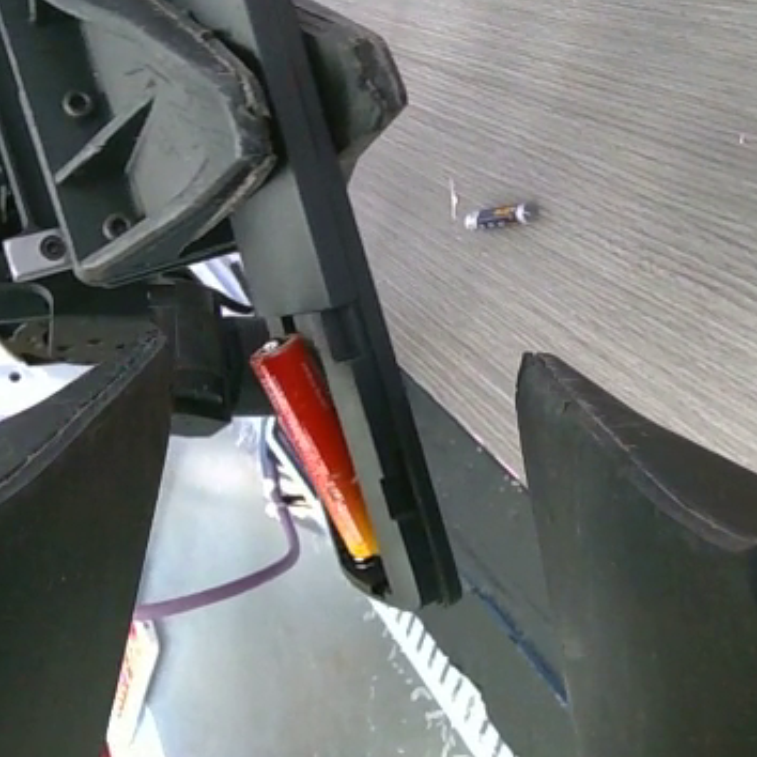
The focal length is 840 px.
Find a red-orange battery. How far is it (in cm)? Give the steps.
Pixel: (285, 368)
Endpoints: (274, 343), (376, 555)
Size in pixels = √((376 − 274)² + (555 − 343)²) = 235 px
Actual size ≈ 4.3 cm
Distance = focal length × actual size ÷ size in pixels = 840 × 4.3 ÷ 235 = 15.4 cm
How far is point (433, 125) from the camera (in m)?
0.463
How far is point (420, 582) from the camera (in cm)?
14.0
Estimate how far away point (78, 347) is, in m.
0.327
